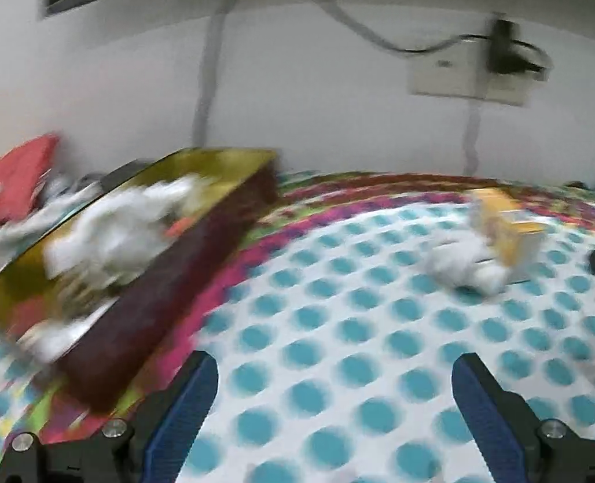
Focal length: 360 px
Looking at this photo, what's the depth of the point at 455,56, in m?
The estimated depth of the point at 455,56 from the camera is 0.388 metres.
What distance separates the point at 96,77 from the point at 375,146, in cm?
Straight-line distance, the point at 96,77 to the point at 375,146: 46.5 centimetres.
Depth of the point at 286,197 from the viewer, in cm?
The camera is separated from the point at 286,197 by 43.1 centimetres.
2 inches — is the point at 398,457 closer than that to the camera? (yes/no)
No
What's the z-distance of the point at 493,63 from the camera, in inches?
The point at 493,63 lies at roughly 13.9 inches from the camera.
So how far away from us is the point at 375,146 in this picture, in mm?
The camera sees the point at 375,146 at a depth of 479 millimetres.
